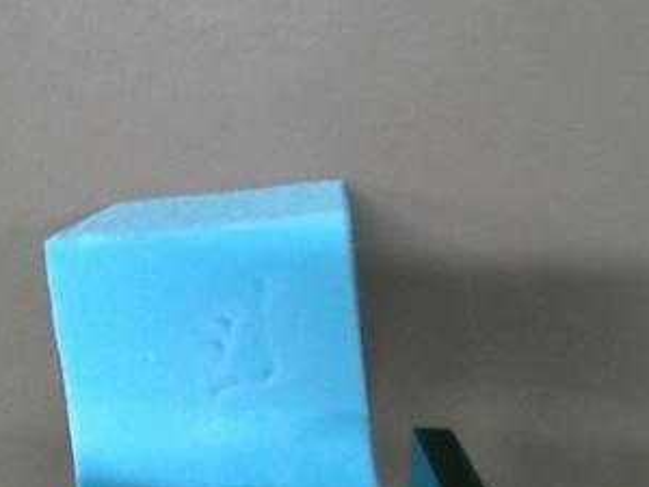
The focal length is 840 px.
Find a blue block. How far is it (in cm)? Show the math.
Pixel: (204, 310)
Endpoints: (66, 384), (360, 352)
Size in the image = sqrt((360 - 66)**2 + (384 - 352)**2) = 296 px
True size ~ 5.3 cm
Depth = focal length * true size / size in the image = 840 * 5.3 / 296 = 15.0 cm
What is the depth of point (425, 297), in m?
0.211
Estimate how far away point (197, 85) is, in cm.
21.5
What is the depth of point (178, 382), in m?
0.150
